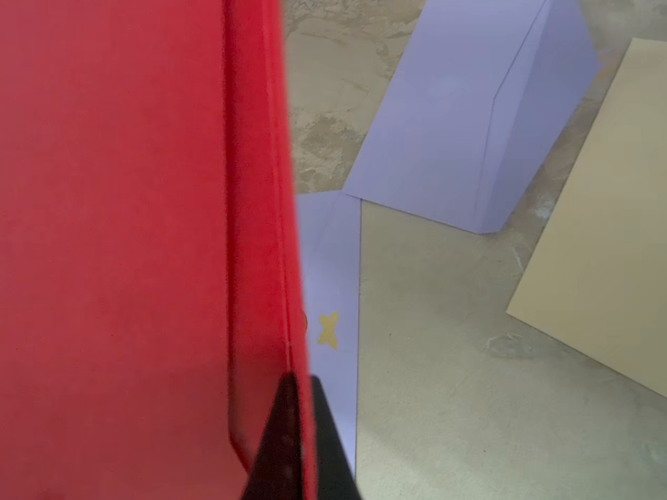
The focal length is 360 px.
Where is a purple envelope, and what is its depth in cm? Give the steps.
Pixel: (498, 67)
Edges: (399, 63), (558, 134)
Size in pixels = √((558 - 399)² + (134 - 63)²) = 174 px
True size ≈ 14.8 cm
Depth = focal length × true size / size in pixels = 360 × 14.8 / 174 = 30.6 cm
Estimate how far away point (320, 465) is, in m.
0.065
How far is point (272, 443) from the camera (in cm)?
7.1
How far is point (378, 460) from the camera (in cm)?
22.3
